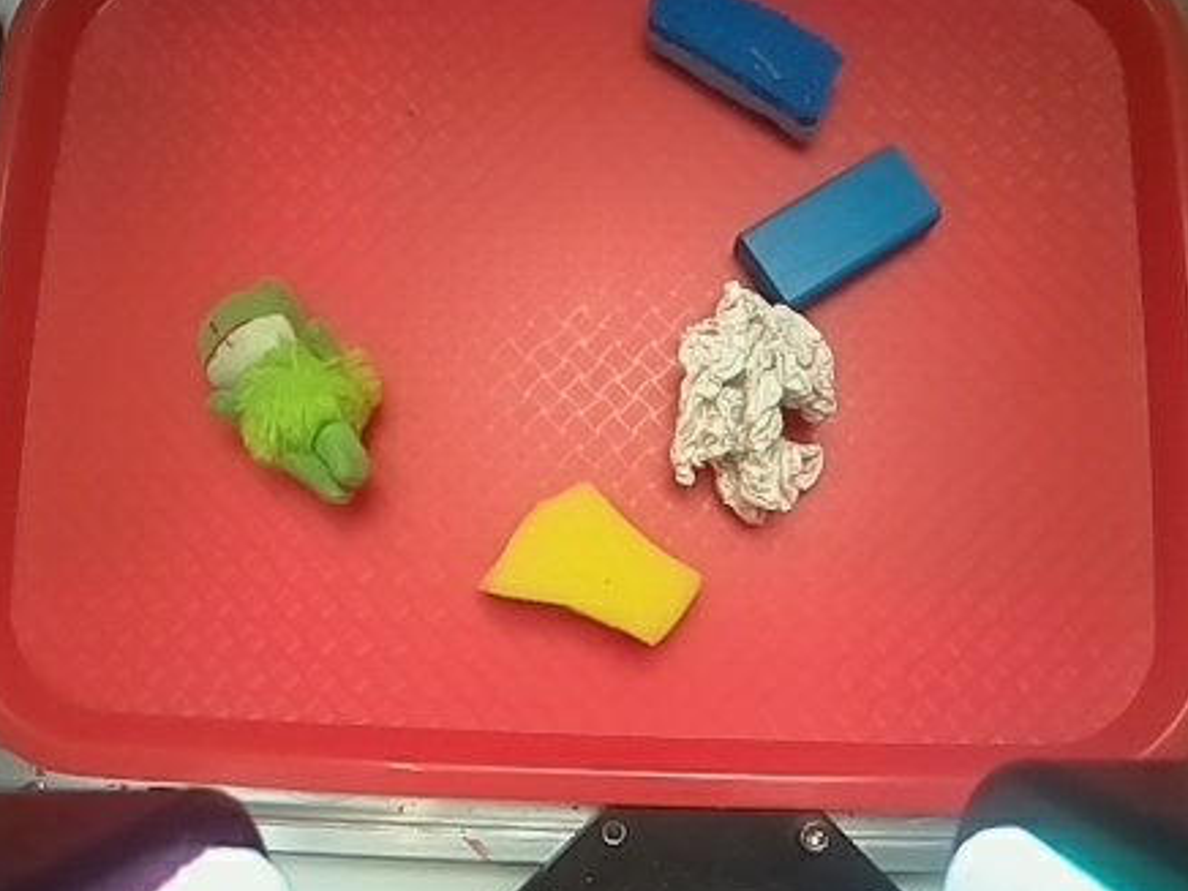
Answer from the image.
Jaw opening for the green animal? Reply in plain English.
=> For the green animal, the width is 0.042 m.
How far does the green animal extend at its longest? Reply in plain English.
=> In real life, the green animal is about 0.065 m long.
